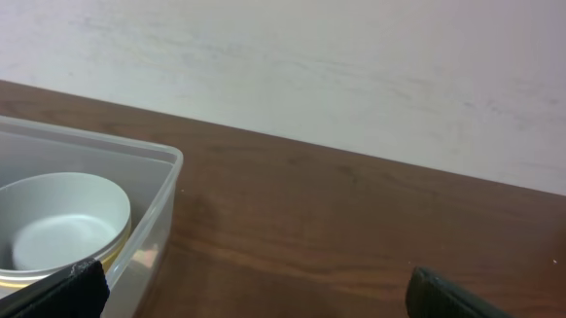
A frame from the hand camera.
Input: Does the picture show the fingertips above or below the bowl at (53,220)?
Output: below
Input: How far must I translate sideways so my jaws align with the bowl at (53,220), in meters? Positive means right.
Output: -0.188
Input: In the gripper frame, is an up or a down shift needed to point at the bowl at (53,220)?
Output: down
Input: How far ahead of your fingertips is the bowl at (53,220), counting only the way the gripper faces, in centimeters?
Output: 17.7
